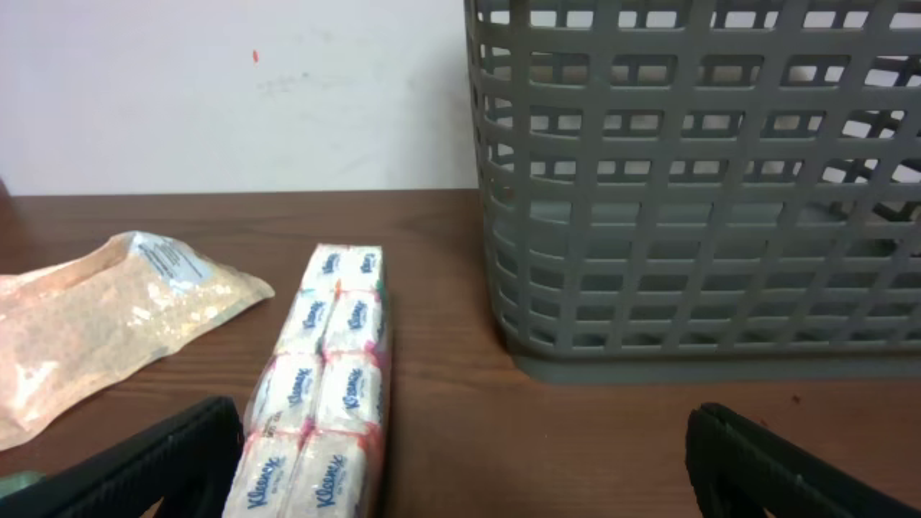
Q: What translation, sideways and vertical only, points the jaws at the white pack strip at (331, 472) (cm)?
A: 5.5 centimeters left and 9.5 centimeters down to line up with the white pack strip at (331, 472).
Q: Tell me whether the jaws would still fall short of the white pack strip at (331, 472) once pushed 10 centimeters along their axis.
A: no
